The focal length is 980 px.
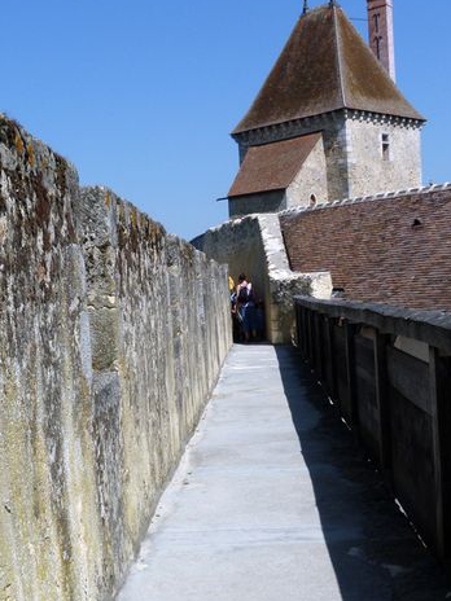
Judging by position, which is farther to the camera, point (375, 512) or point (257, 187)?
point (257, 187)

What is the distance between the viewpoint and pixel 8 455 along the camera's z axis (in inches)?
94.2

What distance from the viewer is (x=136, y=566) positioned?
4.18 m

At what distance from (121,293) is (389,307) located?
6.54 ft

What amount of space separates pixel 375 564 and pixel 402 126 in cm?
4585

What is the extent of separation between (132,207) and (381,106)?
43.5 metres

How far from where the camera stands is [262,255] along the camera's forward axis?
994 inches

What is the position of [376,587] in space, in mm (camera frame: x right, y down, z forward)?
(593, 1123, 3804)

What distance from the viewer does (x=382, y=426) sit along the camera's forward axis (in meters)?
5.56

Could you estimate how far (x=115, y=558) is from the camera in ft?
12.4

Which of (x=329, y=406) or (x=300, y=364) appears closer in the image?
(x=329, y=406)

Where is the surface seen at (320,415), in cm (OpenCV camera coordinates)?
(85, 102, 877)

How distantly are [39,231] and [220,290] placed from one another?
13488 millimetres

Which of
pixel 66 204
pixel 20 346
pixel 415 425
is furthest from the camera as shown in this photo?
pixel 415 425

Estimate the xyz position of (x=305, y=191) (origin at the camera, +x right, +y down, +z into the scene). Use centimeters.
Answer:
(342, -468, 4295)

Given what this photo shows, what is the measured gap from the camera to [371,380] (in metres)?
6.28

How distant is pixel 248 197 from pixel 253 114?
7041mm

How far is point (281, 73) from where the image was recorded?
4896cm

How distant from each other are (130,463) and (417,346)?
4.88 feet

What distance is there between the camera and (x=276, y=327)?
2141 centimetres

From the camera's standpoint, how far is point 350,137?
44733 millimetres

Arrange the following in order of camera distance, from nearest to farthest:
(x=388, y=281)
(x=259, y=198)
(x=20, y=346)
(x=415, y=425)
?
(x=20, y=346) → (x=415, y=425) → (x=388, y=281) → (x=259, y=198)

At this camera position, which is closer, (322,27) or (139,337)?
(139,337)
